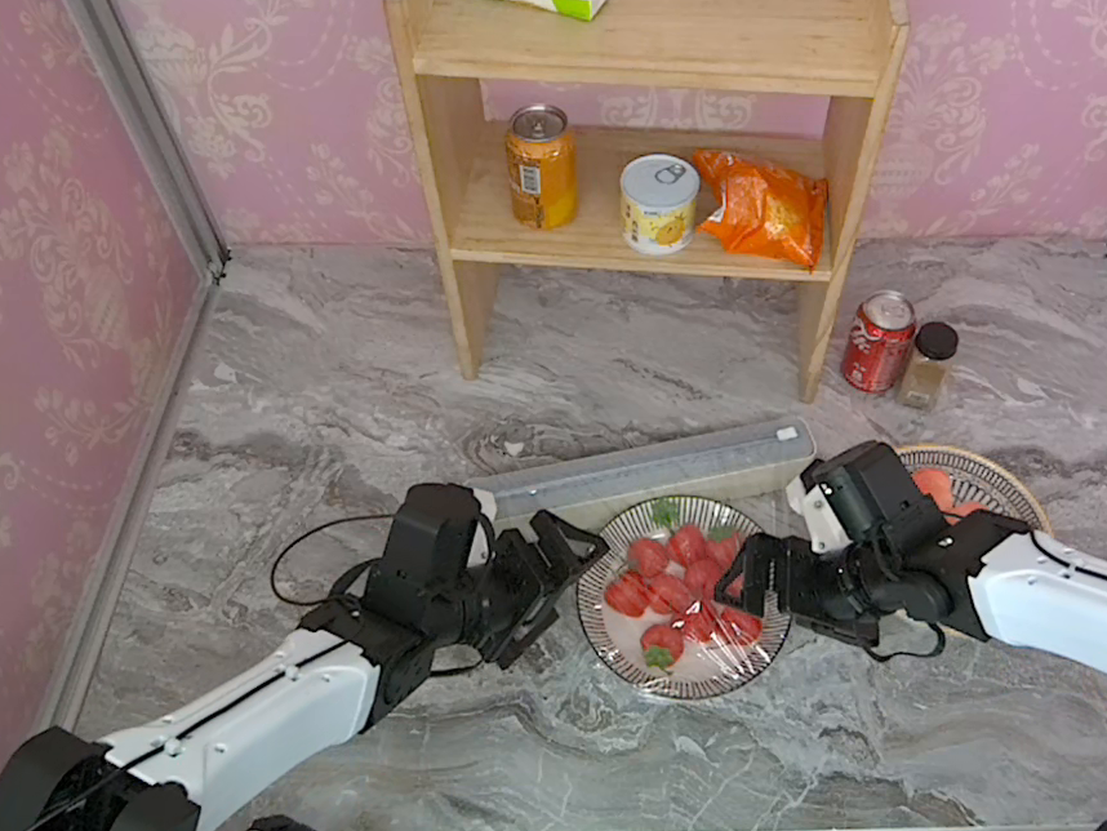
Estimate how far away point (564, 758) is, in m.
0.841
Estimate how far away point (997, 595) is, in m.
0.607
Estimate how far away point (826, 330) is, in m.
0.983
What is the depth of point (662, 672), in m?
0.839
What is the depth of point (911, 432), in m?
1.063
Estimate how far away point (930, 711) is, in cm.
86.5
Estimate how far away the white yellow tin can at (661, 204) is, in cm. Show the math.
Physical size ≈ 9.9 cm
Edges: (661, 152), (661, 256)
Size in pixels = 256 - 152 = 104 px
Focal length ≈ 960 px
Distance = focal length · physical size / size in pixels = 960 · 9.9 / 104 = 91.4 cm
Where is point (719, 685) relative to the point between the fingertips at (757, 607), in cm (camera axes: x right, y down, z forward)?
-3.9, 6.0, -3.3
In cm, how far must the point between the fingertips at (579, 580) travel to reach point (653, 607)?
8.2
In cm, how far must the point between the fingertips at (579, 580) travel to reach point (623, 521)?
9.7
